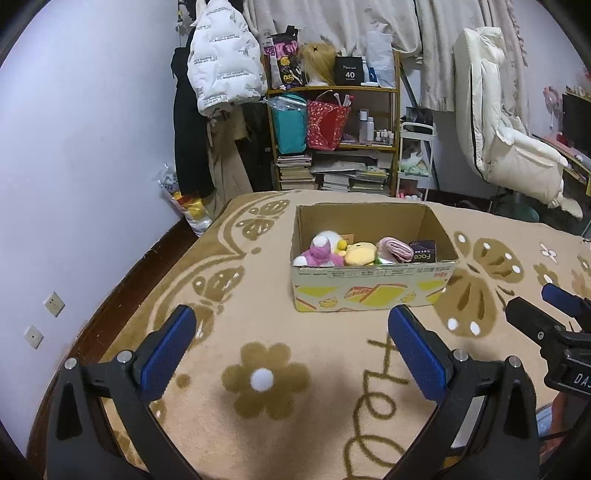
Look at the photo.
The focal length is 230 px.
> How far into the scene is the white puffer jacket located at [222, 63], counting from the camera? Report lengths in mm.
The camera is 698 mm from the white puffer jacket located at [222, 63].
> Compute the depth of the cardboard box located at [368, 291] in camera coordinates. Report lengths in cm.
Looks like 30.6 cm.
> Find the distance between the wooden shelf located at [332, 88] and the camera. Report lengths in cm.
I'd say 94.0 cm.
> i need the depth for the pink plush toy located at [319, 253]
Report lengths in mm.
303 mm.
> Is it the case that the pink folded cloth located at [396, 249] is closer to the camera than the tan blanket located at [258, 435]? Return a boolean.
false
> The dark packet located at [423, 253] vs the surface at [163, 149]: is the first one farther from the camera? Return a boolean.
false
